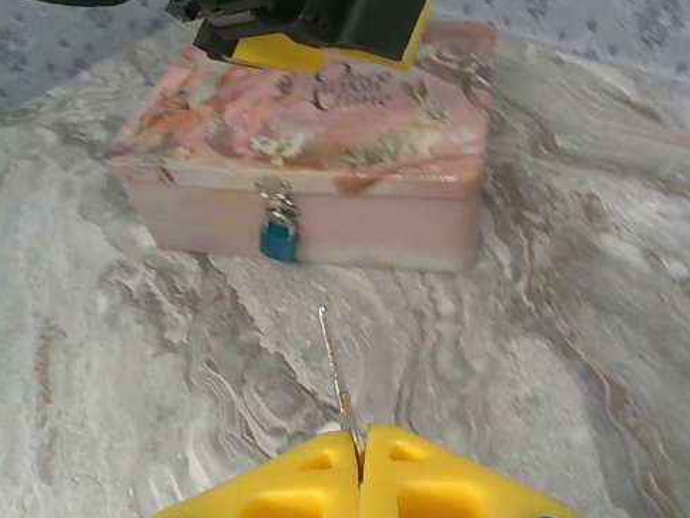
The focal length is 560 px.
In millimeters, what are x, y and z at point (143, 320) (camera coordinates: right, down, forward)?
(-137, 42, 380)

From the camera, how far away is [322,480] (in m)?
0.074

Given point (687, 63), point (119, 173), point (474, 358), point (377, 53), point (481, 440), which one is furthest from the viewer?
point (687, 63)

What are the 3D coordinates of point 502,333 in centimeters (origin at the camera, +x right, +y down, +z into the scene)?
(9.5, 4.5, 33.5)

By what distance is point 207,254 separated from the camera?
1.352 feet

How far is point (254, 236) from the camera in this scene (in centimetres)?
38.2

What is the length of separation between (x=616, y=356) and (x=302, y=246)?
20.4cm

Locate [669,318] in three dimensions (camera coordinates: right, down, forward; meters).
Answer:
(0.192, 0.035, 0.325)

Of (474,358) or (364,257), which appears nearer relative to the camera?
(474,358)

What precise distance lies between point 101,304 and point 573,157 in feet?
1.204

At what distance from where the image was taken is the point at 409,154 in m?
0.322

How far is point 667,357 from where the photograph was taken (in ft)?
1.014

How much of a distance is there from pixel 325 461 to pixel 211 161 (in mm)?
288

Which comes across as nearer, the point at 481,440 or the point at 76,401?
the point at 481,440

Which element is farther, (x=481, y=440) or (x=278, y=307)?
(x=278, y=307)

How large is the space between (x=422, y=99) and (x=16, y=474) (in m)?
0.330

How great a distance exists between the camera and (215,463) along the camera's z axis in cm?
30.8

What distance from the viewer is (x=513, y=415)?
0.986 ft

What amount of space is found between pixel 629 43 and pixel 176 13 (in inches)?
16.61

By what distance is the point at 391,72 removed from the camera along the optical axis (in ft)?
1.255

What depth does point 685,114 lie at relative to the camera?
440 millimetres

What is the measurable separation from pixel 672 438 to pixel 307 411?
192 millimetres

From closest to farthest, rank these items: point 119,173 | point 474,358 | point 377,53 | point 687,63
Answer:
point 377,53 → point 474,358 → point 119,173 → point 687,63
